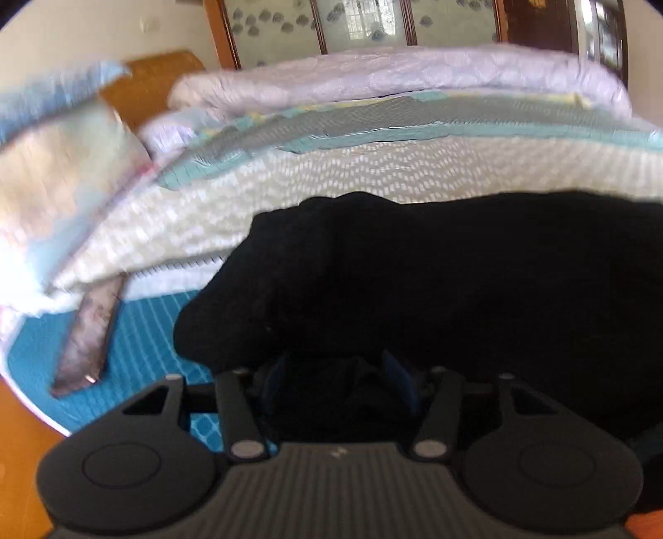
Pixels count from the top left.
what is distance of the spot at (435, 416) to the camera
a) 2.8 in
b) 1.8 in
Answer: a
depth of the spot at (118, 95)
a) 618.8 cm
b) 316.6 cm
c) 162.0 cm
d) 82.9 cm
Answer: d
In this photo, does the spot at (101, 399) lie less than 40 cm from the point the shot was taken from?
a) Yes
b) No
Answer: a
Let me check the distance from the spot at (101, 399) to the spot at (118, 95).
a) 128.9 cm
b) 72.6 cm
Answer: a
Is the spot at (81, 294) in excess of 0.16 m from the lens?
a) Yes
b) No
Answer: a
